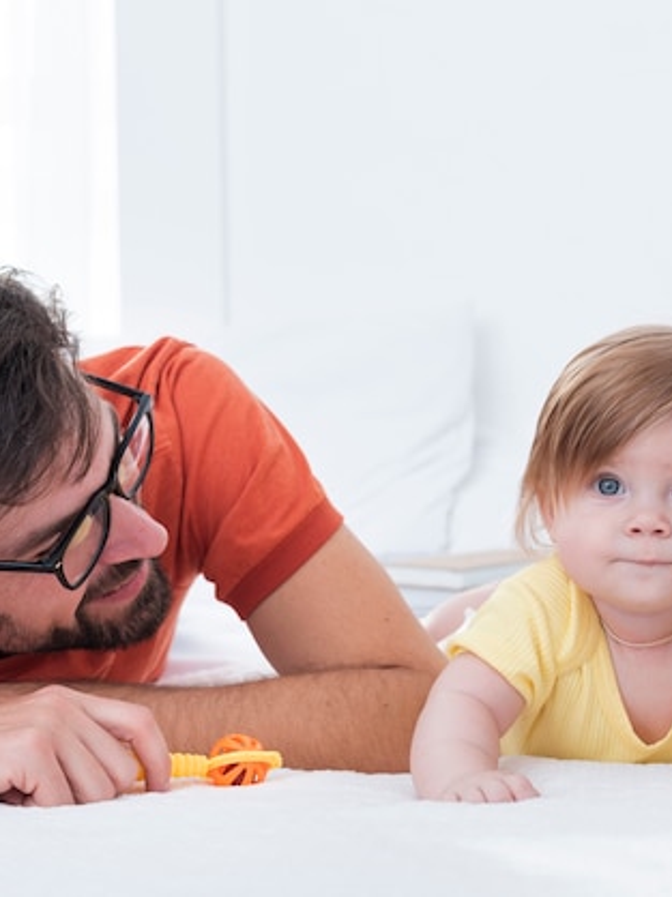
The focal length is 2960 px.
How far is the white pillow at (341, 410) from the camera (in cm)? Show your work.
Edge pixels: (208, 347), (477, 347)
Physical size: about 27.1 cm
Size in pixels = 477 - 208 = 269 px
Depth = focal length * physical size / size in pixels = 2960 * 27.1 / 269 = 298.2 cm
